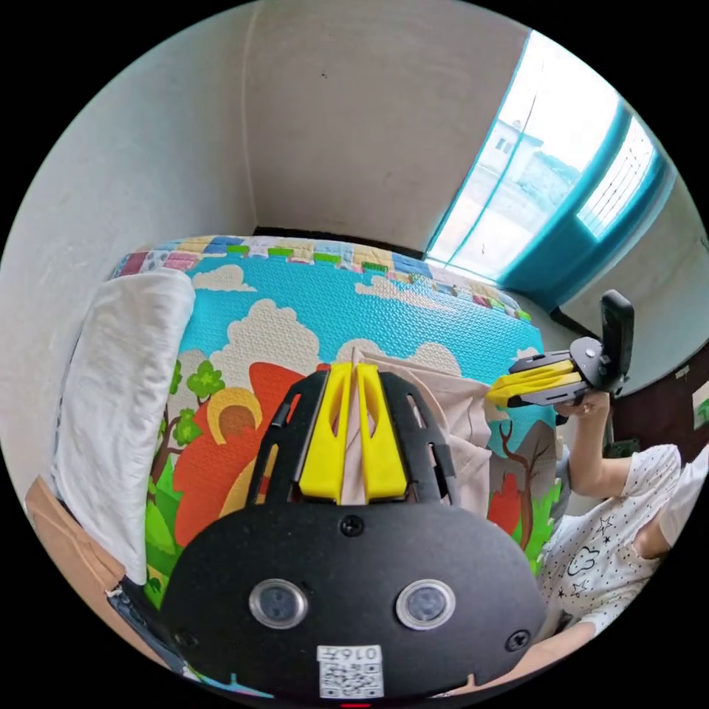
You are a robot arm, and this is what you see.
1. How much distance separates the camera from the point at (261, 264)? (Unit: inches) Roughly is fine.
11
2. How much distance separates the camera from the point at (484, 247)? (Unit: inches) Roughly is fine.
43
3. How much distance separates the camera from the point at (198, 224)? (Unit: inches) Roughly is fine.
20
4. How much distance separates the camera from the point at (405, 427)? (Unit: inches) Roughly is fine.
3
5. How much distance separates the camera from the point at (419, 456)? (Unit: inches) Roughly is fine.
3
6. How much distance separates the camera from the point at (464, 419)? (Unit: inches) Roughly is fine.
9
